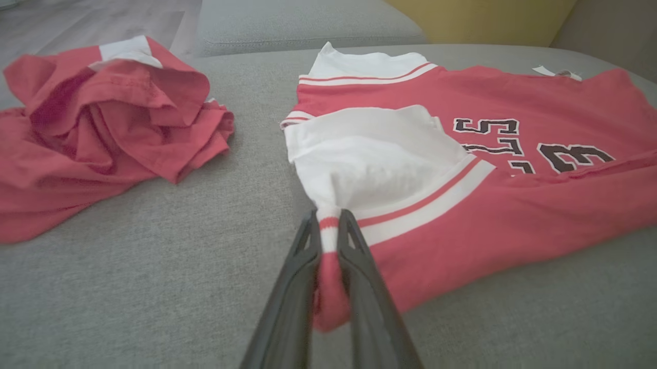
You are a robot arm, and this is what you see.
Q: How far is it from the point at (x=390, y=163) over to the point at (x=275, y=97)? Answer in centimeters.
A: Around 15 cm.
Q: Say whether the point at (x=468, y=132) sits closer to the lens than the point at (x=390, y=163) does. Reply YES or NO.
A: NO
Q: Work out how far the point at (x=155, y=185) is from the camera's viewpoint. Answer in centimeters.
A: The depth is 17 cm.
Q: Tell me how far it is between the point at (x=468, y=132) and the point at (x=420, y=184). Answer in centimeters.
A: roughly 10 cm
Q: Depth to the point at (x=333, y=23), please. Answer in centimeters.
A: Close to 55 cm.
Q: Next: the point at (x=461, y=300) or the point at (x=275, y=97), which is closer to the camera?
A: The point at (x=461, y=300) is nearer.
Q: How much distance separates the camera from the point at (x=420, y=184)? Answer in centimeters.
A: 16 cm or so.
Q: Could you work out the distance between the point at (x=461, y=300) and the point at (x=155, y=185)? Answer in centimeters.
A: 21 cm or so.
